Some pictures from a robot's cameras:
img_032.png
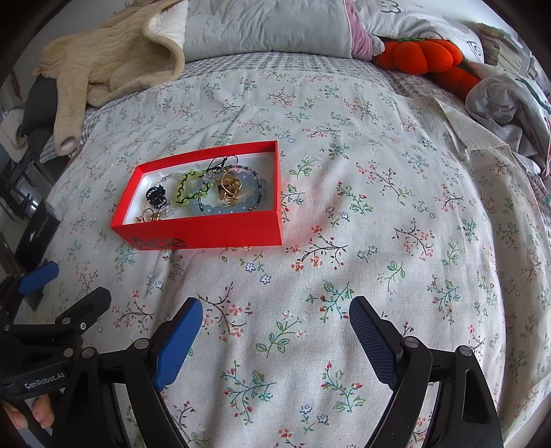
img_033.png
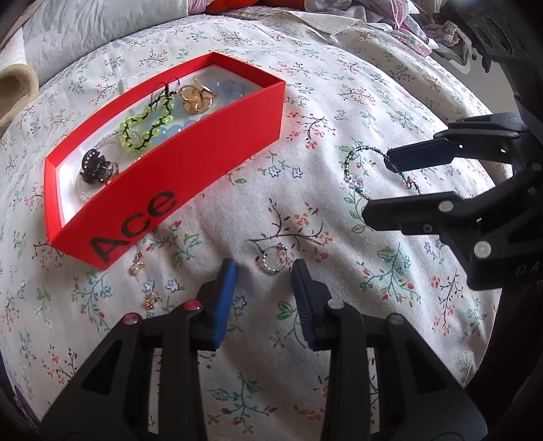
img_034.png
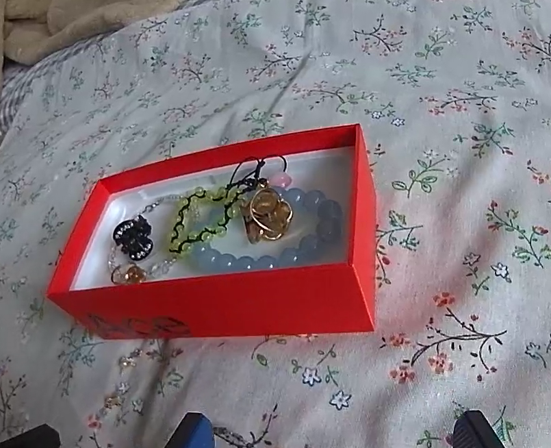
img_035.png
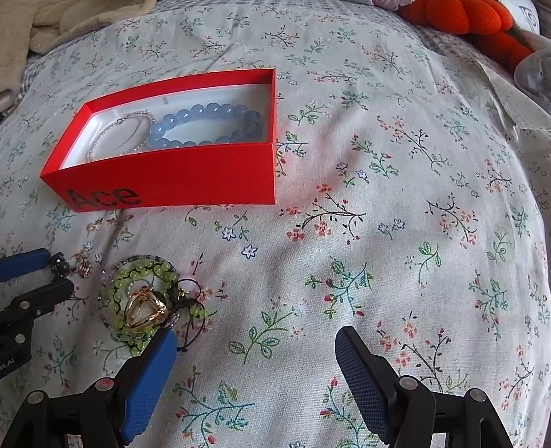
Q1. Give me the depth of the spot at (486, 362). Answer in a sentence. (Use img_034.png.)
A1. The photo places the spot at (486, 362) at a depth of 17.0 cm.

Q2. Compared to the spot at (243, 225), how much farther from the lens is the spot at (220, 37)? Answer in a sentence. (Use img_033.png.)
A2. Seen from the camera, the spot at (220, 37) lies further off than the spot at (243, 225) by about 17.0 cm.

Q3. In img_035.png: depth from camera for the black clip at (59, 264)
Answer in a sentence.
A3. Relative to the camera, the black clip at (59, 264) sits at a depth of 15.2 cm.

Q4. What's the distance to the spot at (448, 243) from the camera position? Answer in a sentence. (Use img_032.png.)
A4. Along the camera's viewing axis, the spot at (448, 243) is 19.2 cm out.

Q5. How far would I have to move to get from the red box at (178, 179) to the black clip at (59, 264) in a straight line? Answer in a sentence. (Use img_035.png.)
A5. The vector from the red box at (178, 179) to the black clip at (59, 264) has a length of 11.9 cm.

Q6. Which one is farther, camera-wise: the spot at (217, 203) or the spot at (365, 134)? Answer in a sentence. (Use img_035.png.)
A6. Comparing how far the spot at (217, 203) and the spot at (365, 134) are from the camera, the farther is the spot at (365, 134).

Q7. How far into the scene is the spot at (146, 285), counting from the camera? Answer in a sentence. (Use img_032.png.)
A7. The spot at (146, 285) has a depth from the camera of 20.4 cm.

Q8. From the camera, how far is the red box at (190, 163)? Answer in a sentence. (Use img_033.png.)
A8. The photo places the red box at (190, 163) at a depth of 11.7 cm.

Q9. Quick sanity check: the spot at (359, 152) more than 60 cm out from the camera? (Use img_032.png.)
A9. No.

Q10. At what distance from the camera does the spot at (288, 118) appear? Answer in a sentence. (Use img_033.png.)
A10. The camera depth at the spot at (288, 118) is 18.4 cm.

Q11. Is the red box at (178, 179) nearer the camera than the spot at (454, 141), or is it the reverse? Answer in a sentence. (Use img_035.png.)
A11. Comparing the red box at (178, 179) with the spot at (454, 141), the nearer to the camera is the red box at (178, 179).

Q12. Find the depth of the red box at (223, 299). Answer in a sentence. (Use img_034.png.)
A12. In camera coordinates, the red box at (223, 299) has a depth of 19.1 cm.

